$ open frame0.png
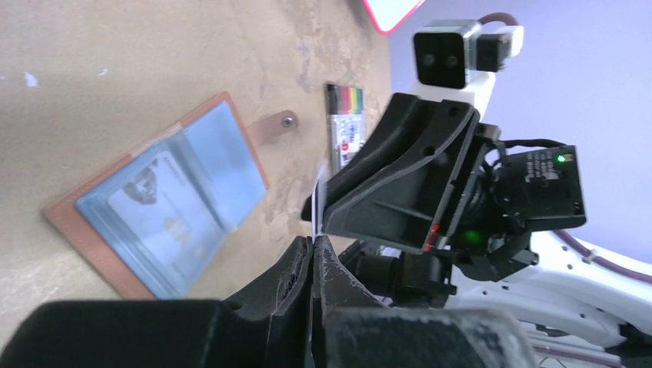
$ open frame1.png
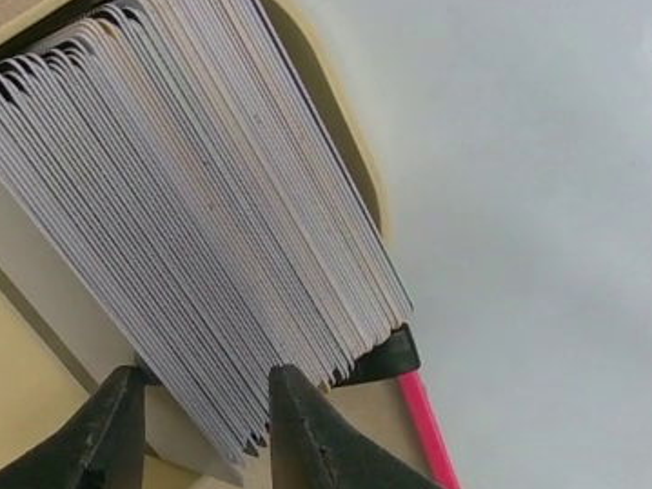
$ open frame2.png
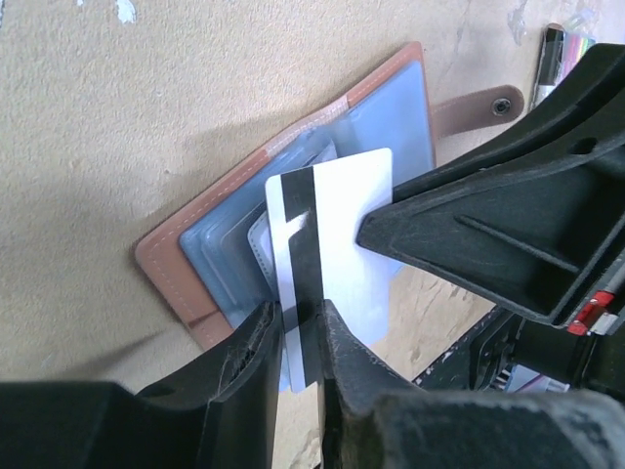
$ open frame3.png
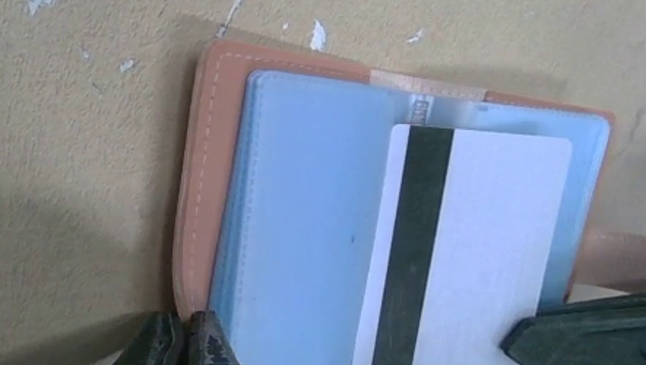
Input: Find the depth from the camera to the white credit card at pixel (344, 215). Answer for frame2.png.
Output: 14.8 centimeters
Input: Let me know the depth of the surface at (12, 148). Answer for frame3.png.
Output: 11.6 centimeters
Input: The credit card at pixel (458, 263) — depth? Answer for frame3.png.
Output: 19.3 centimeters
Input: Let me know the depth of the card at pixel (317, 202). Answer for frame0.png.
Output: 17.1 centimeters
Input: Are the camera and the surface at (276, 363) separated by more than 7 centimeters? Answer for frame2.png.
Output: yes
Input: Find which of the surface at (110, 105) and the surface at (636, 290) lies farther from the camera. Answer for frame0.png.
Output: the surface at (636, 290)
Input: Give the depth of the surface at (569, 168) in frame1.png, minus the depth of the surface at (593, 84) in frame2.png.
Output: 4.2 centimeters
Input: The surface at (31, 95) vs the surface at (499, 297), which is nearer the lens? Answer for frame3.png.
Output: the surface at (31, 95)
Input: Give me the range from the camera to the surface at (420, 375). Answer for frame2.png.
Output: 31.9 centimeters
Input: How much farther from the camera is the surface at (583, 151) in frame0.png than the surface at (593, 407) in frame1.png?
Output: 36.4 centimeters
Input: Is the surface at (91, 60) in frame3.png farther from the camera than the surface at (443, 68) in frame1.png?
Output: no
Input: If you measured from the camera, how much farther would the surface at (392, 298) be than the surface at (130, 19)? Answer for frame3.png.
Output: 6.1 centimeters
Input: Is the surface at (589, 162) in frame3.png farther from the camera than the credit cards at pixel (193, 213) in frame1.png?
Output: yes
